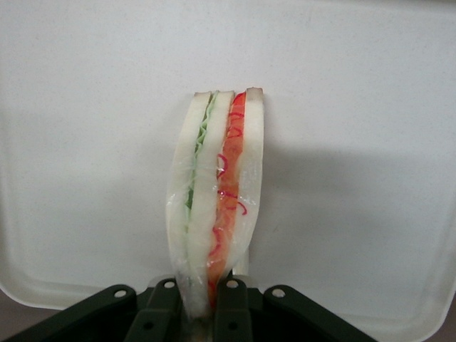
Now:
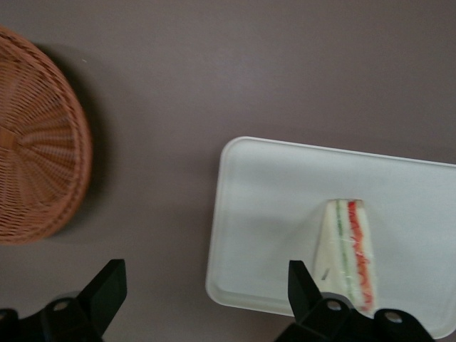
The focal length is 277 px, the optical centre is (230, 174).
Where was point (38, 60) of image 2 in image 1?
out of view
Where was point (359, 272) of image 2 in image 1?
[215, 225]
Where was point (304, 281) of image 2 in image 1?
on the gripper
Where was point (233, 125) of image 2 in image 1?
out of view
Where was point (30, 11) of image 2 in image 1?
out of view
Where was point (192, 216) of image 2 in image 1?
out of view
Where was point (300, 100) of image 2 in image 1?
out of view
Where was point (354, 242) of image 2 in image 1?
[220, 164]
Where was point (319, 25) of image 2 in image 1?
out of view
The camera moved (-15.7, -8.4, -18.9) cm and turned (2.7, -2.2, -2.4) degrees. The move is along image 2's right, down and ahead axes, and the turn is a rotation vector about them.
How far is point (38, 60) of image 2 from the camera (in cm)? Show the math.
Same point in image 1: out of view, so can't triangulate
Depth by eye ≈ 32.7 cm
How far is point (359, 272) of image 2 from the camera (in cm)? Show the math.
Same point in image 1: (215, 225)
Lens distortion: small
Without the rotation = (215, 225) rotated by (-2.7, 2.2, 2.4) degrees = (223, 238)
Shift in x = 223 - 359 = -136 px
Pixels from centre = 223 - 230 = -7 px
Depth = (focal length · move right - pixels from centre · move ahead) / shift = (277 · (-15.7) - (-7) · (-18.9)) / (-136) = (-4348.9 - 132.3) / (-136) = -4481.2 / (-136) = 32.9 cm
